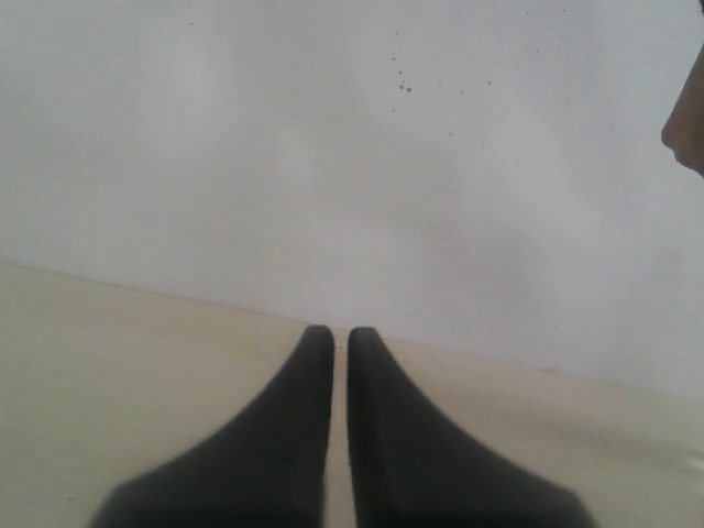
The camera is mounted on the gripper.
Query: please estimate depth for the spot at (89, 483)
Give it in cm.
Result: Around 39 cm
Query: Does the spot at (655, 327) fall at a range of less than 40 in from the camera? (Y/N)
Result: Y
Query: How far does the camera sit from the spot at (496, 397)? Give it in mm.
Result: Around 644 mm
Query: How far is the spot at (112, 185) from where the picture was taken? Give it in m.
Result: Around 0.64 m
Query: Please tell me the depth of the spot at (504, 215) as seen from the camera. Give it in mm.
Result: Around 643 mm
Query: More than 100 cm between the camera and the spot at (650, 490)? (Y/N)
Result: N
